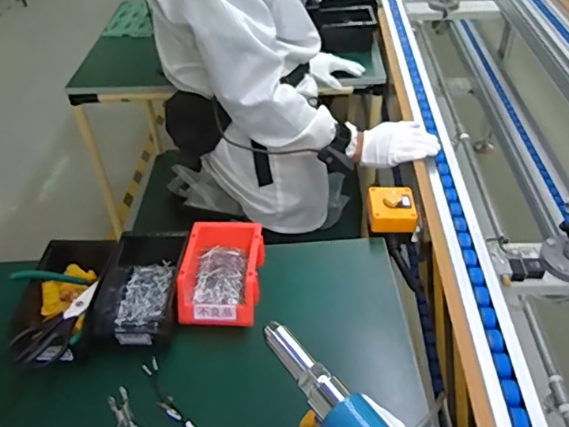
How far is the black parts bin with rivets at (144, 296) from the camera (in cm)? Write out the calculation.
Edge pixels: (142, 234), (142, 345)
Actual size: about 16.5 cm
Size in pixels = 345 - 234 = 111 px
Focal length: about 530 px
Distance = focal length * actual size / size in pixels = 530 * 16.5 / 111 = 78.8 cm
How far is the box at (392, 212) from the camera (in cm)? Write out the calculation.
Edge pixels: (367, 212), (418, 212)
Actual size: about 8.9 cm
Size in pixels = 418 - 367 = 51 px
Distance = focal length * actual size / size in pixels = 530 * 8.9 / 51 = 92.5 cm
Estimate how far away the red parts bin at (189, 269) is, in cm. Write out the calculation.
Edge pixels: (220, 222), (220, 325)
Actual size: about 15.2 cm
Size in pixels = 325 - 222 = 103 px
Distance = focal length * actual size / size in pixels = 530 * 15.2 / 103 = 78.2 cm
